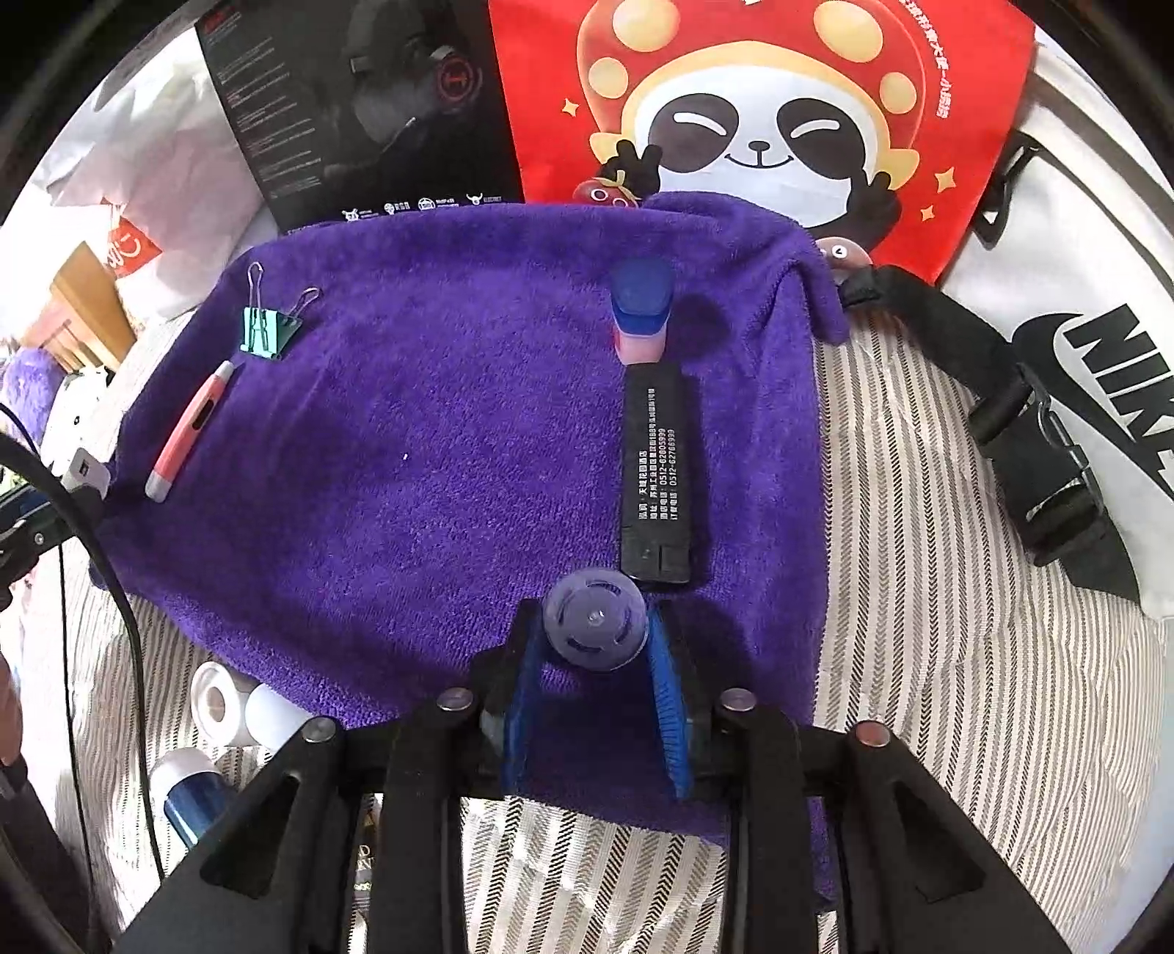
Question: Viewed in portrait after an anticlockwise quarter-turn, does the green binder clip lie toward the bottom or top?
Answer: bottom

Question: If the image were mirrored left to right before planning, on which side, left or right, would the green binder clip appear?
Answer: right

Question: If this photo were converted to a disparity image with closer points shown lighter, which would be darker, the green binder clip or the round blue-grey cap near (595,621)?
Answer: the green binder clip

